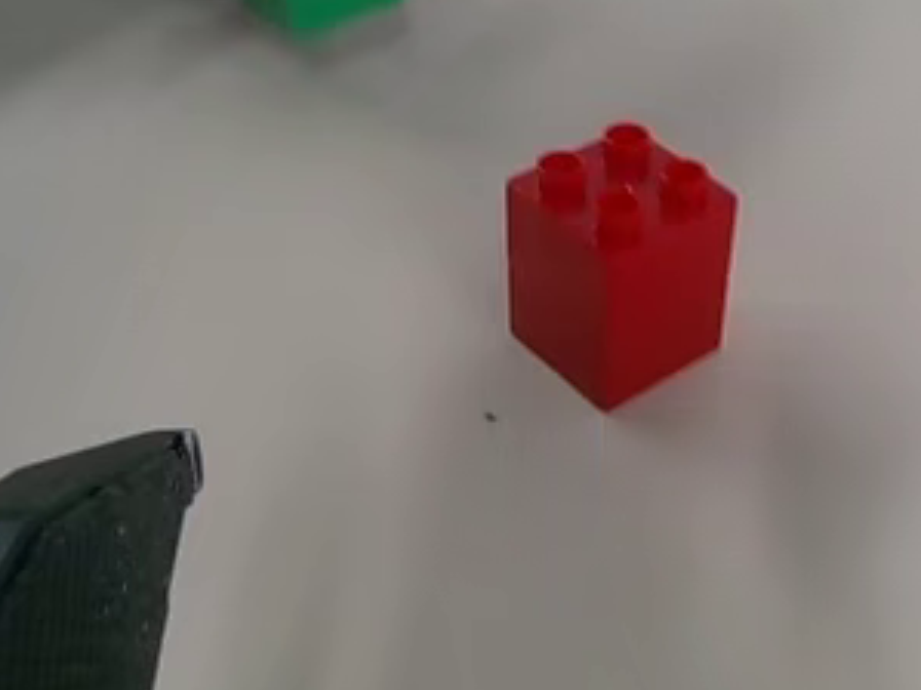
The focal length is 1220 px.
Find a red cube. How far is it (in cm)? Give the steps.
Pixel: (620, 266)
Edges: (622, 124), (622, 405)
Size in the image = 405 - 124 = 281 px
Actual size ≈ 5.4 cm
Depth = focal length · actual size / size in the image = 1220 · 5.4 / 281 = 23.4 cm
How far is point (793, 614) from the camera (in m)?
0.201
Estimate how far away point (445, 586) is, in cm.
20.8
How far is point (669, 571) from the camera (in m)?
0.209
